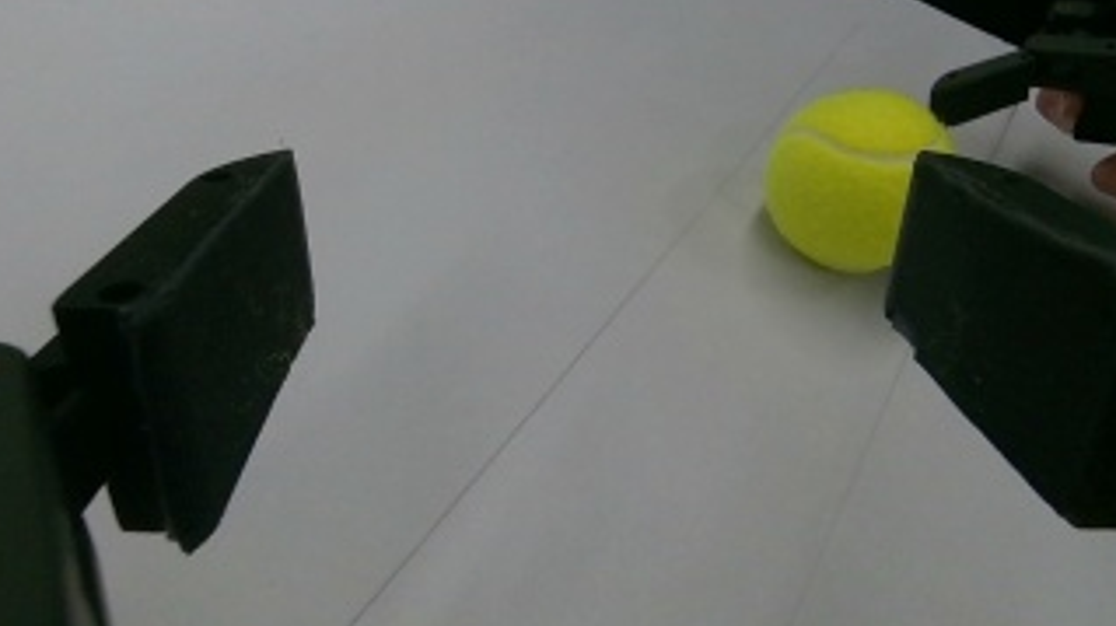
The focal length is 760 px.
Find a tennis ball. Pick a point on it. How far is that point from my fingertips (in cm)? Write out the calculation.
Where the fingertips would meet: pixel (586, 229), depth ≈ 10.8 cm
Tennis ball: pixel (855, 138), depth ≈ 25.5 cm
Ahead = object depth - fingertip depth = 25.5 - 10.8 = 14.7 cm
Right of the fingertips ≈ 9.7 cm
Down from the fingertips ≈ -3.7 cm
Straight-line distance = sqrt(ahead^2 + right^2 + down^2) = sqrt(14.7^2 + 9.7^2 + (-3.7)^2) = 18.0 cm
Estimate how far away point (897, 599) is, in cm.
21.7
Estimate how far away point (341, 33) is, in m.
0.33
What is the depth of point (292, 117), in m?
0.29
